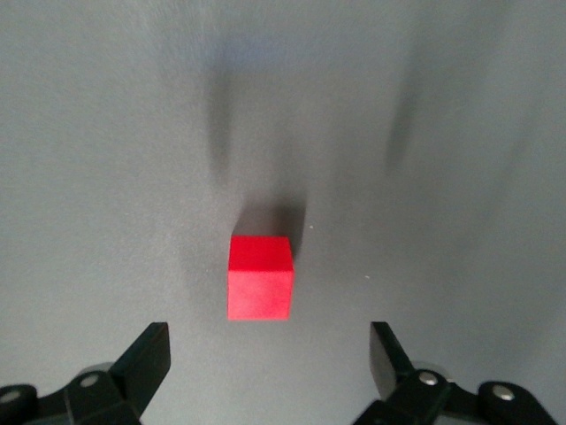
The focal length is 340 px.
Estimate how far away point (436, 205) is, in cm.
20.0
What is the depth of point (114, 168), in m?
0.174
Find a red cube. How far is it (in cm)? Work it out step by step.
Position in the image: (260, 263)
Edge pixels: (260, 236), (260, 319)
Size in the image = 319 - 236 = 83 px
Actual size ~ 4.6 cm
Distance from the camera = focal length * actual size / size in the image = 340 * 4.6 / 83 = 18.8 cm
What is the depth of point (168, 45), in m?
0.149
